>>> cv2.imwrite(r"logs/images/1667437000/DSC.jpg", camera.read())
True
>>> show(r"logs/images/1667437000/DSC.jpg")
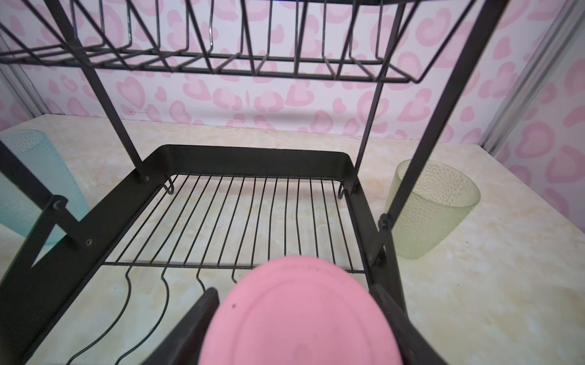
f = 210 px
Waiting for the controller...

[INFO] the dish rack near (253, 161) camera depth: 31.5 centimetres.
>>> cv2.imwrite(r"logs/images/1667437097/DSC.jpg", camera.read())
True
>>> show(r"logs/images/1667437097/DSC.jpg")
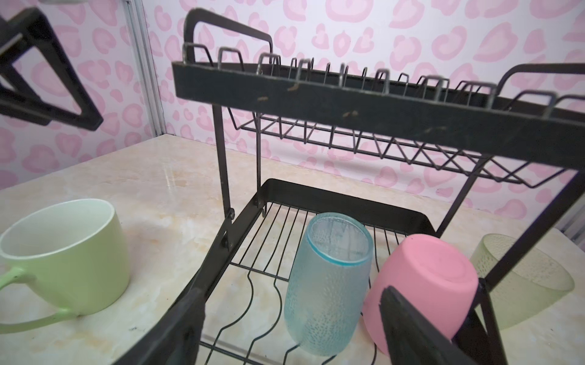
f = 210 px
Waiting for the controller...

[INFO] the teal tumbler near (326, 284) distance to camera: 16.3 centimetres.
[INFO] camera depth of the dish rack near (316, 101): 10.2 centimetres.
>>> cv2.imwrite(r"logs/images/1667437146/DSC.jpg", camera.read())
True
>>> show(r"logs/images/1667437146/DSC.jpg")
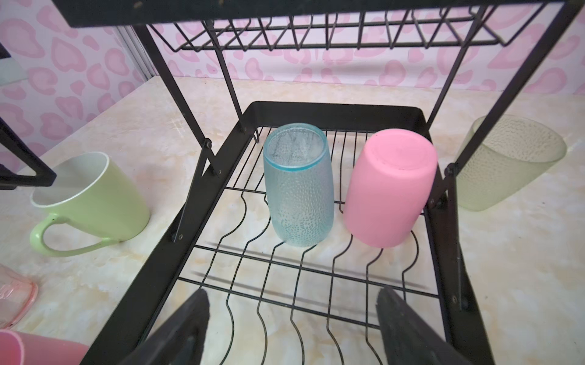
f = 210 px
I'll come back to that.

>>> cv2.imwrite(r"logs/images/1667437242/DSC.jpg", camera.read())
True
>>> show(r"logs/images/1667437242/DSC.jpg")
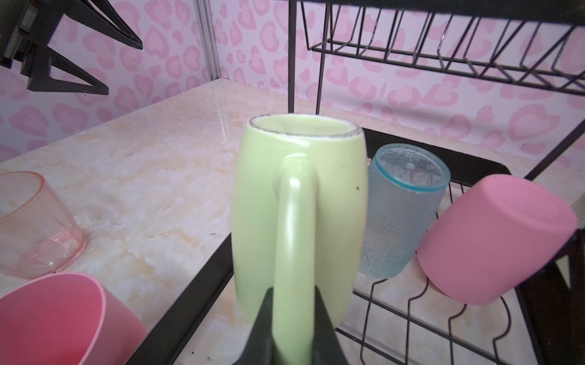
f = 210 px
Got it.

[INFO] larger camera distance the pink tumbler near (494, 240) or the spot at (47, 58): The spot at (47, 58).
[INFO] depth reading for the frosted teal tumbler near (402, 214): 16.5 centimetres.
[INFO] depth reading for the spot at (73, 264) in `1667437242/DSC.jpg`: 24.5 centimetres.
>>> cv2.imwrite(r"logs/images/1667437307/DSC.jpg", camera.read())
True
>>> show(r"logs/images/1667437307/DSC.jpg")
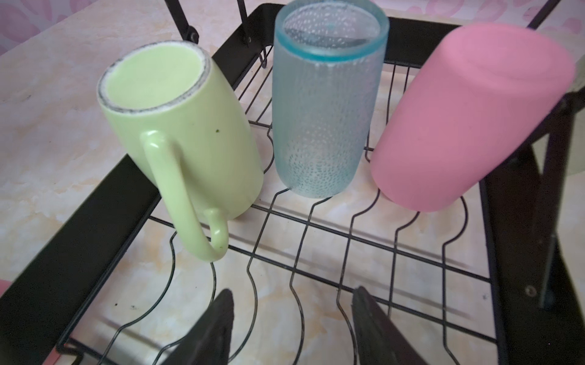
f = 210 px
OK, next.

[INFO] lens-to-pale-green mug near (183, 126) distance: 10.1 centimetres.
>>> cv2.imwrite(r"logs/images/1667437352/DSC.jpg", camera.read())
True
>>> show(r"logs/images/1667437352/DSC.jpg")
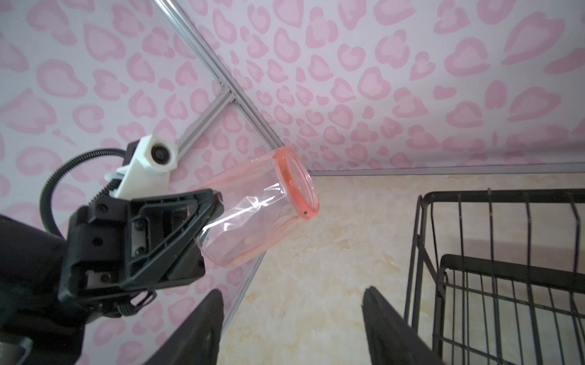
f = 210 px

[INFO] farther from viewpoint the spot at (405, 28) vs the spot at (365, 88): The spot at (365, 88).
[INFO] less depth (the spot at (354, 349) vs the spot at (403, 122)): The spot at (354, 349).
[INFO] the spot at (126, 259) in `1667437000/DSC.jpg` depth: 23.9 centimetres.
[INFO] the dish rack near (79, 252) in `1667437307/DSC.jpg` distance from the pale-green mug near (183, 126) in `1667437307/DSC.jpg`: 12.2 centimetres.
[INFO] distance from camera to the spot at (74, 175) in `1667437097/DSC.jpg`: 45.6 centimetres.
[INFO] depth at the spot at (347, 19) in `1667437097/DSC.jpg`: 46.5 centimetres.
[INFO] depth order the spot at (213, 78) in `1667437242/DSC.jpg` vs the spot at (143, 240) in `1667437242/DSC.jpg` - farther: The spot at (213, 78) in `1667437242/DSC.jpg`.
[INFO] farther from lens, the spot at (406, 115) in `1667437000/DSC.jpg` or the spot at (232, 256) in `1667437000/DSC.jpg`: The spot at (406, 115) in `1667437000/DSC.jpg`.
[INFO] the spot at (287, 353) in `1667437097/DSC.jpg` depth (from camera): 21.5 centimetres.
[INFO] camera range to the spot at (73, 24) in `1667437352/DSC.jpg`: 42.8 centimetres.
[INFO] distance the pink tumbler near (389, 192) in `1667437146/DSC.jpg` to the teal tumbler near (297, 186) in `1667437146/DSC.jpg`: 7.8 centimetres.
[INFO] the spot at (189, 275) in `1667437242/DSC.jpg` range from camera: 24.0 centimetres.
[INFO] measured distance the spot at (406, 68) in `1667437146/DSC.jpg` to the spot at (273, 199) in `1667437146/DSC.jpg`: 49.3 centimetres.
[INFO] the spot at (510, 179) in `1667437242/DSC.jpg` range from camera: 17.5 centimetres.
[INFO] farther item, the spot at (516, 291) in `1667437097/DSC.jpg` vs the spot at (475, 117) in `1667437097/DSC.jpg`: The spot at (516, 291) in `1667437097/DSC.jpg`.
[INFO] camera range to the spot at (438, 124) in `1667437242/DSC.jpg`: 51.6 centimetres.
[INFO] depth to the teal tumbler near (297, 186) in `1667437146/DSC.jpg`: 17.4 centimetres.
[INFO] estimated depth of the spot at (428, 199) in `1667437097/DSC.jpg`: 52.0 centimetres.
